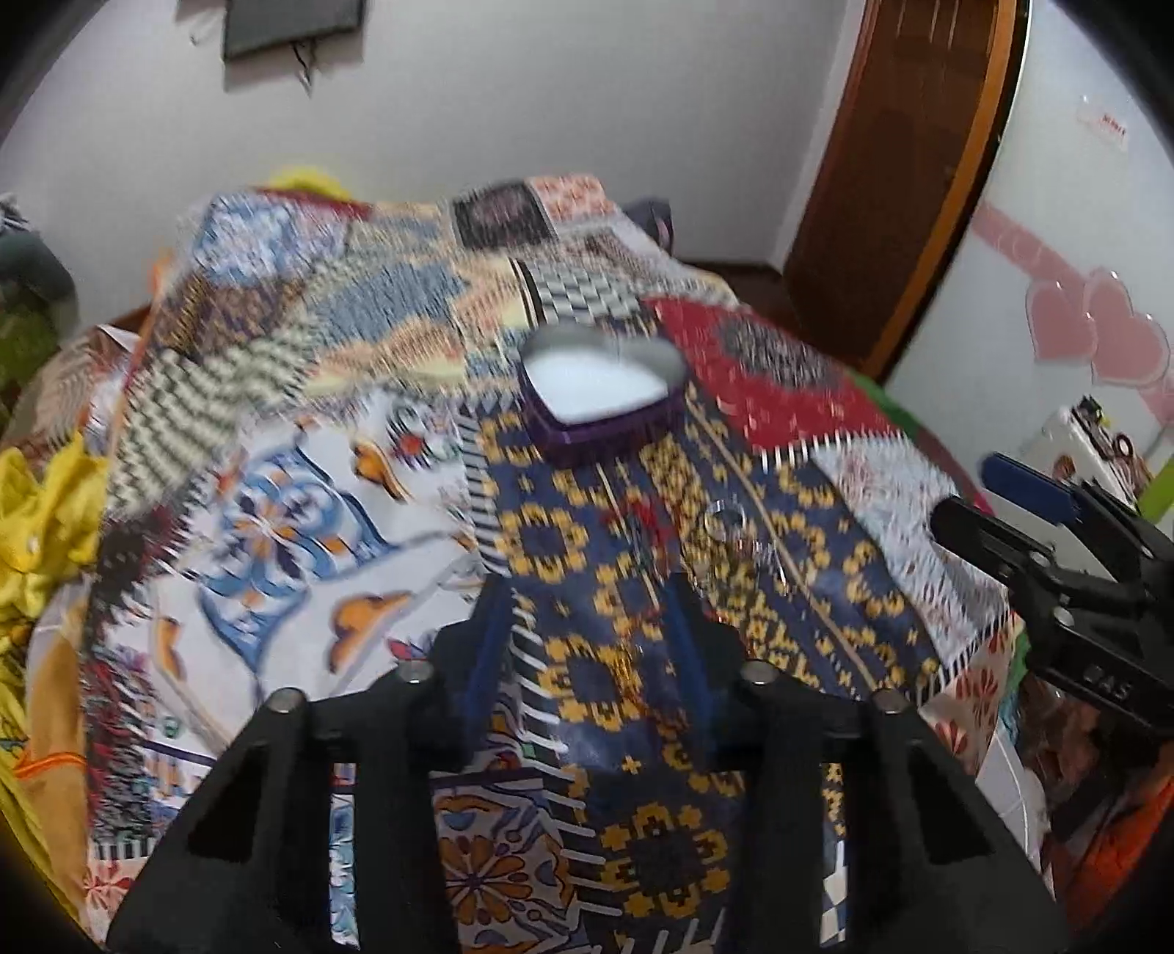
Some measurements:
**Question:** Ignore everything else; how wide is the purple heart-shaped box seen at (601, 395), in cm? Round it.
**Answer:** About 9 centimetres across.

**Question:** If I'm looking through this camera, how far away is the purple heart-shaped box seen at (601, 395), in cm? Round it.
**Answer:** It's roughly 25 centimetres from the lens.

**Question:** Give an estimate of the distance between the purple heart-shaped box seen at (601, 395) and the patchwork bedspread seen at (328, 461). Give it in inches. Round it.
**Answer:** ~6 inches

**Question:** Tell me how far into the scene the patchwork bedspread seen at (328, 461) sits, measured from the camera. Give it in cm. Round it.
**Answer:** Depth: 19 centimetres.

